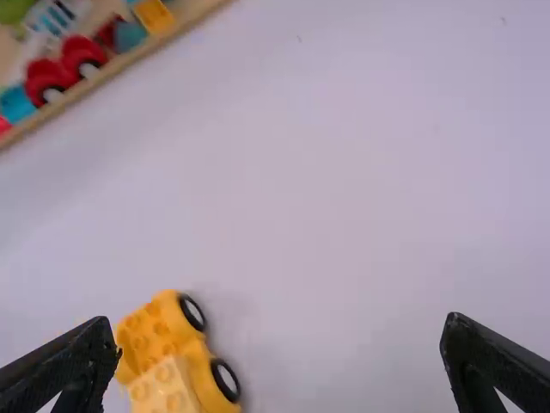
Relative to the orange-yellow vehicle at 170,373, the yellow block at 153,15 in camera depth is farther.
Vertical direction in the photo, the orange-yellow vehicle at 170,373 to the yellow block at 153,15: up.
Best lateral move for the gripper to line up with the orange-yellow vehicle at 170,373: left.
